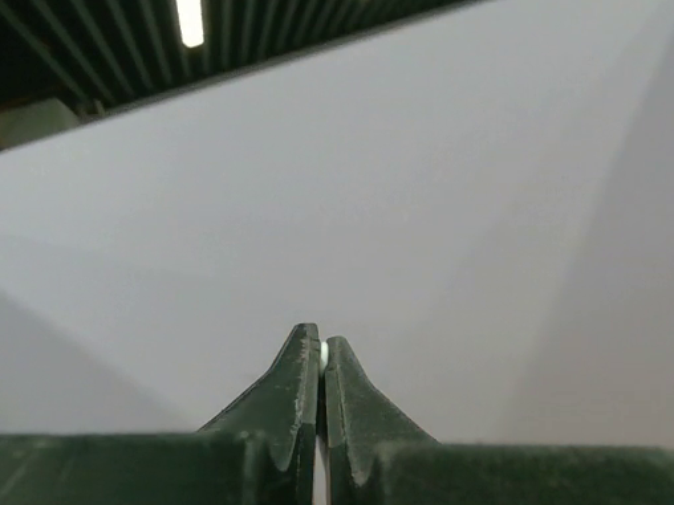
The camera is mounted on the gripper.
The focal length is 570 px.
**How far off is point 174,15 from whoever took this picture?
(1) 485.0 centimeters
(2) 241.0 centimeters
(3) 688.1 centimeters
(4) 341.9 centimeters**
4

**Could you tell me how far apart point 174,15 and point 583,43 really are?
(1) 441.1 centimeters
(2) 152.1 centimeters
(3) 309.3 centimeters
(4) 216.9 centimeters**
3

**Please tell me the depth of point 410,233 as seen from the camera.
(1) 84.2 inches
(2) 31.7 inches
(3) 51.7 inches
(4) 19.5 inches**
2

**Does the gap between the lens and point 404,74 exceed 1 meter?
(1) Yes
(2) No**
2

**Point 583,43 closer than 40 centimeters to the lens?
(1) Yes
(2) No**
2

